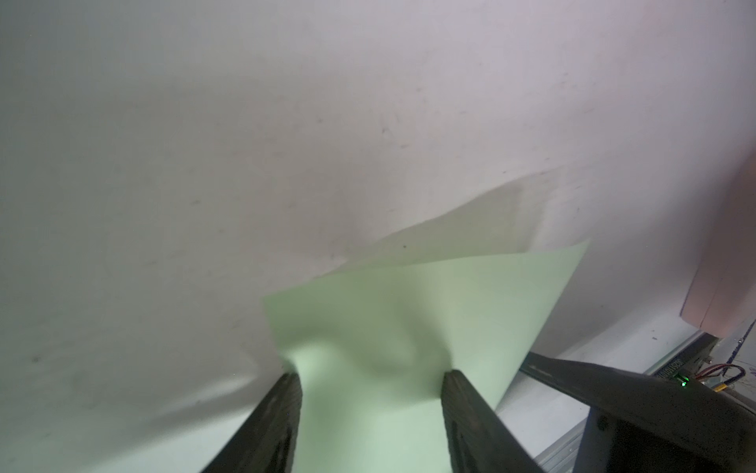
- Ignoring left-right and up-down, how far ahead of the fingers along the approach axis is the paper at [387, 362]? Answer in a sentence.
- Depth-wise, along the approach, the paper lies in front of the fingers by 1.3 cm.
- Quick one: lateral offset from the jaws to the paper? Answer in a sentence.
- The side-to-side move that centers the gripper on the paper is 0.5 cm right.
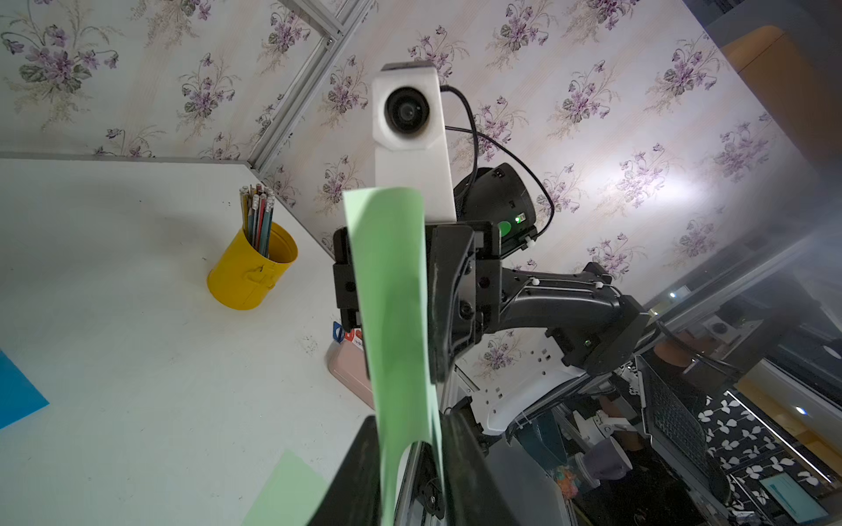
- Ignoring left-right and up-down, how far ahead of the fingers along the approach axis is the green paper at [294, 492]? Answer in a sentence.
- Depth-wise, along the approach, the green paper at [294, 492] lies in front of the fingers by 14.7 cm.
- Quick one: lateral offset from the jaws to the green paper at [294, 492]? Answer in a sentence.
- The side-to-side move that centers the gripper on the green paper at [294, 492] is 15.6 cm left.
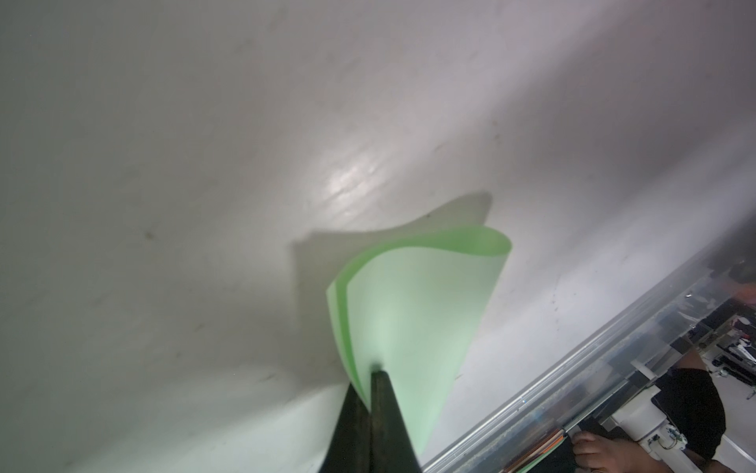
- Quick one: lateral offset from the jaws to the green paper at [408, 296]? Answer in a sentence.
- The side-to-side move that centers the gripper on the green paper at [408, 296] is 1.0 cm right.
